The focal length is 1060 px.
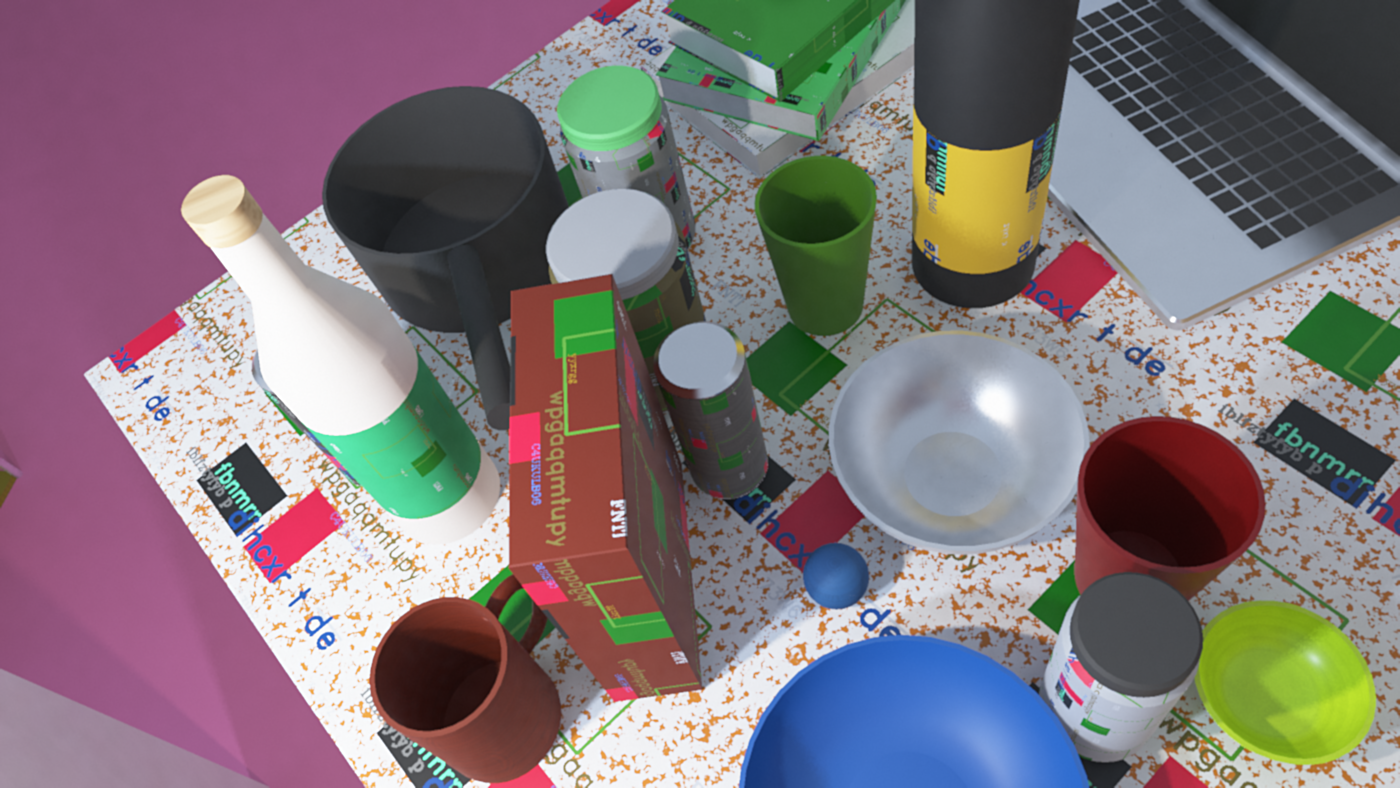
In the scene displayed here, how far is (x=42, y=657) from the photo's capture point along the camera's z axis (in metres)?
1.562

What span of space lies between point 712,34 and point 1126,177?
32.9 cm

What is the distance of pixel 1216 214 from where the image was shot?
0.744 metres

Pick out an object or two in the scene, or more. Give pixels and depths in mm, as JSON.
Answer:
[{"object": "bottle", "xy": [351, 374], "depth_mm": 559}]

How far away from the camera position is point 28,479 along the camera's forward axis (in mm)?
1745

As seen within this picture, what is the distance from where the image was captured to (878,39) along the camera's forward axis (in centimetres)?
86.5

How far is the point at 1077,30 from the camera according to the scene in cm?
86.1

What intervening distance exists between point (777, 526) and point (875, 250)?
23.5 centimetres

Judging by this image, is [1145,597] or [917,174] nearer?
[1145,597]

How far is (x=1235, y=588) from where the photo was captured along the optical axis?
616mm

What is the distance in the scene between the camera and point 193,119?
2.182 metres

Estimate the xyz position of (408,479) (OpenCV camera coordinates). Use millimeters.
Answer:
(-177, 52, 642)

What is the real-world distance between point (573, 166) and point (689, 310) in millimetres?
145

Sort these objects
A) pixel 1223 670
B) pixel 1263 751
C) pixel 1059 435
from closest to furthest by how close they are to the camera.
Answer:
1. pixel 1263 751
2. pixel 1223 670
3. pixel 1059 435

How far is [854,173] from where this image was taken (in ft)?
2.263

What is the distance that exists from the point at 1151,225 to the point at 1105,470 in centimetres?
25.0

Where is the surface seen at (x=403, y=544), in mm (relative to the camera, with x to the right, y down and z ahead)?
(-202, 103, 721)

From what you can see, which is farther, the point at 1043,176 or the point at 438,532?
the point at 438,532
